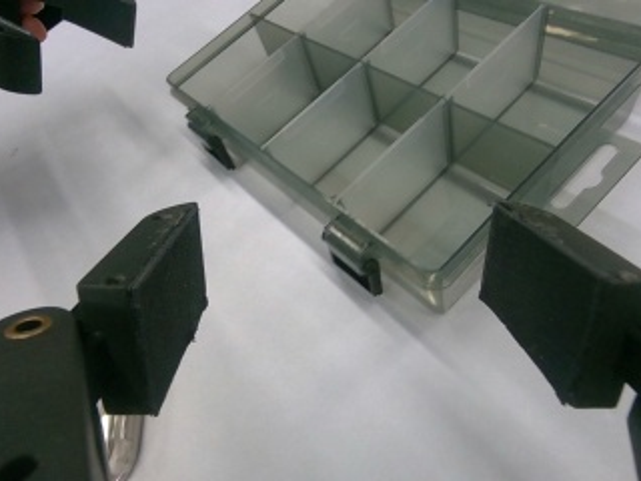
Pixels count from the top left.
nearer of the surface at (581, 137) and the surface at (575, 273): the surface at (575, 273)
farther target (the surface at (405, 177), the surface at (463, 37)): the surface at (463, 37)
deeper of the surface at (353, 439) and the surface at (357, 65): the surface at (357, 65)
